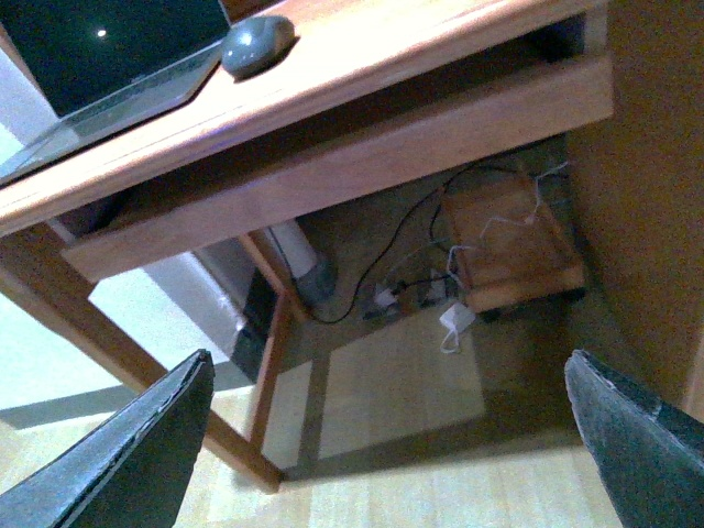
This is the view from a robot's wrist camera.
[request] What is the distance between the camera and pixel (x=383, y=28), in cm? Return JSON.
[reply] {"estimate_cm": 33.8}
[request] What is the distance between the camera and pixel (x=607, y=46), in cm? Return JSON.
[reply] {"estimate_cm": 30.9}
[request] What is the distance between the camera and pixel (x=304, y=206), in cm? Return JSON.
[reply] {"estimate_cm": 39.1}
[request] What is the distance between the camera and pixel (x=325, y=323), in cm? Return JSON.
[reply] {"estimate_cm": 136.9}
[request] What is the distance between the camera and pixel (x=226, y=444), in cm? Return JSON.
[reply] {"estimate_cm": 87.1}
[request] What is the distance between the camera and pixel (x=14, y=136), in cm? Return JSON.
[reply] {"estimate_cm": 73.6}
